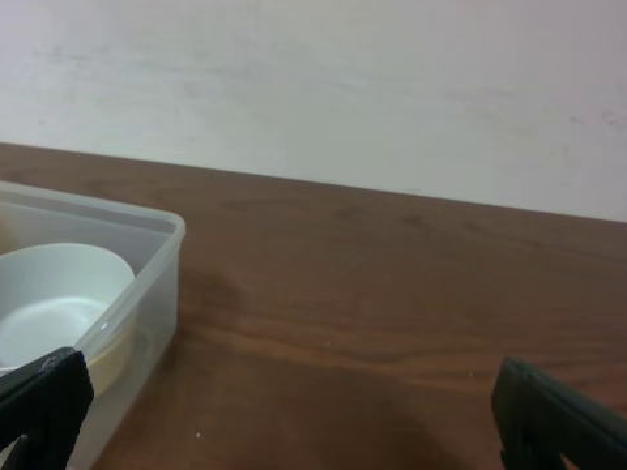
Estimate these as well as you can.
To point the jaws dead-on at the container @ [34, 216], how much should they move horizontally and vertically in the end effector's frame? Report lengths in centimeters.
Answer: 19.3 centimeters left, 5.0 centimeters down.
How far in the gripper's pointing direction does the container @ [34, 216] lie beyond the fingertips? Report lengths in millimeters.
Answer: 225 millimeters.
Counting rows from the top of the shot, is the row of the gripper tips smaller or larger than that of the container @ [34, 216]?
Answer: Larger.
